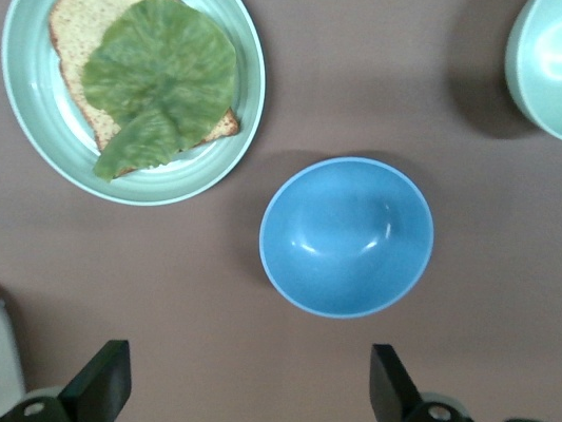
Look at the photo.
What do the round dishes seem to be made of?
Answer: They seem to be made of plastic.
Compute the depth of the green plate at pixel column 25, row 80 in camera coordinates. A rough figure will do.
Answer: 32 cm.
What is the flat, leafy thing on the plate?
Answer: a lettuce leaf
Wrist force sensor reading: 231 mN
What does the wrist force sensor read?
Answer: 231 mN
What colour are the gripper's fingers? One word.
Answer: Black
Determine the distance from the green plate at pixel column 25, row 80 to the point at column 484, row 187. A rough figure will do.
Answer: 39 cm.
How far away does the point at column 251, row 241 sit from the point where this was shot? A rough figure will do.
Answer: 38 cm.
